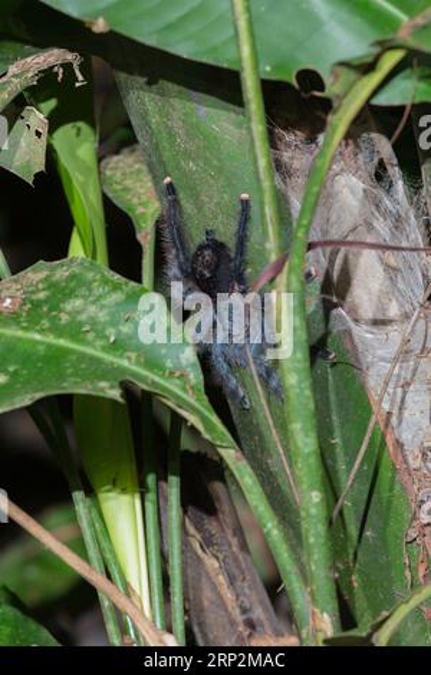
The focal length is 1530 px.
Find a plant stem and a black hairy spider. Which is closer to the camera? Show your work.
Plant stem: pixel (303, 364), depth: about 64.1 cm
Black hairy spider: pixel (213, 283), depth: about 83.2 cm
Compare the depths: 64.1 < 83.2
Answer: plant stem
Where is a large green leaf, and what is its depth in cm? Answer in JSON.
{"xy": [213, 200], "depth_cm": 81.3}
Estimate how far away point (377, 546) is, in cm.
78.0
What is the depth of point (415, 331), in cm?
79.6
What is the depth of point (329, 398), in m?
0.788
